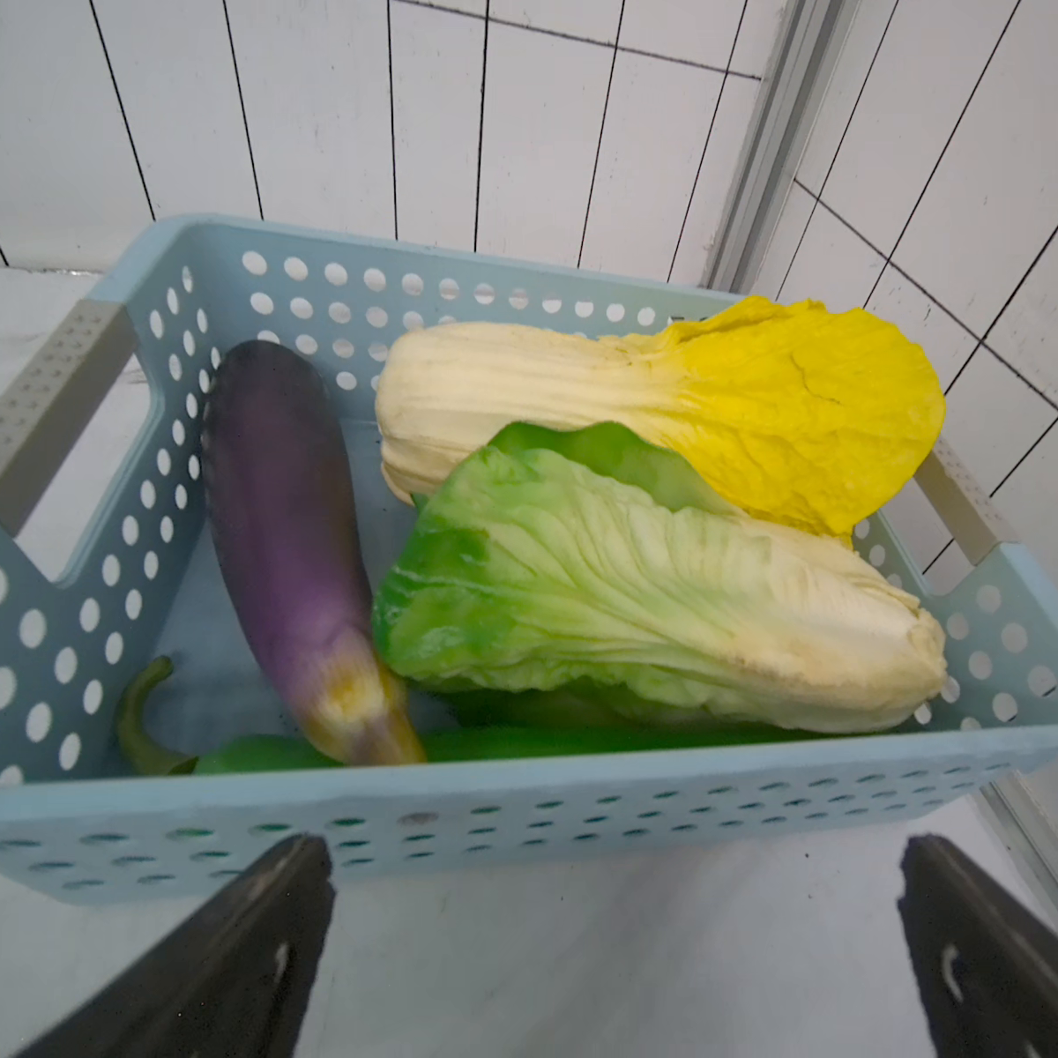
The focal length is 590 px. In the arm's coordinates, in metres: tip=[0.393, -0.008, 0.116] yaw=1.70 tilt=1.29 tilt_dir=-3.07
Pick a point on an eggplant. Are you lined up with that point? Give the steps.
Eggplant: at (287, 531)
Spot straight below the gripper: (545, 1007)
Offset right in the image ≈ -0.093 m
Offset up in the image ≈ 0.093 m
Image right, in the arm's axes = (cos(yaw), sin(yaw)) = (cos(1.70), sin(1.70)) = (-0.129, 0.992)
Image up, in the arm's axes = (-sin(yaw), cos(yaw)) = (-0.992, -0.129)
Move = offset right × image right + offset up × image up = -0.093 × (-0.129, 0.992) + 0.093 × (-0.992, -0.129) = (-0.080, -0.104) m
Goal = tip + move = (0.393, -0.008) + (-0.080, -0.104) = (0.313, -0.112) m
Distance to move = √((-0.080)² + (-0.104)²) = 0.131 m
Lined up (within 0.02 m)? 0.131 ≥ 0.02, so no
